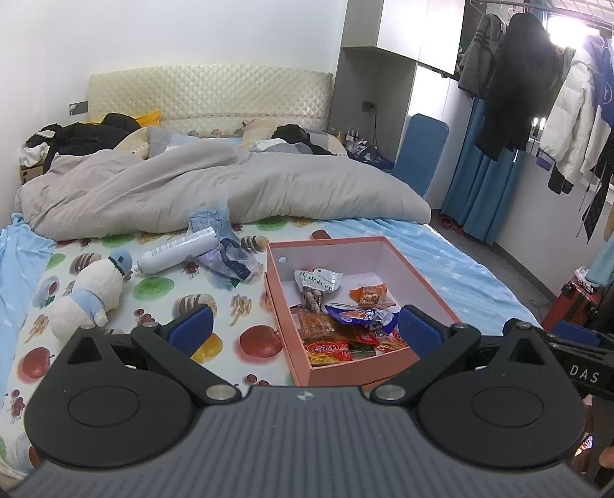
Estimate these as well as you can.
Estimate the real-world distance between the spot at pixel column 122, row 99 and the spot at pixel column 196, row 261. (in millimeters) A rough figure will do. Number only.
Answer:
1606
Estimate how far from the lens the spot at pixel column 184, row 146 is. (in millimeters) A rough figure will do. Number only.
Answer:
945
Does the spot at pixel column 444, row 200 fall at a range of less than 4000 mm from the camera? Yes or no?
Answer:
yes
So which is further, the spot at pixel column 182, row 301 or the spot at pixel column 122, row 99?
Answer:
spot at pixel column 122, row 99
Estimate depth: the spot at pixel column 423, row 297. (in millimeters) A rough figure will do. Number only.
Answer:
588
As seen in the photo, which lies farther from the camera: the spot at pixel column 515, row 217 or the spot at pixel column 196, row 261?
Answer:
spot at pixel column 515, row 217
Please give distance of the spot at pixel column 444, row 200 from the spot at pixel column 515, row 217. (in millimeters) A rough figure will do. Number only.
Answer:
720
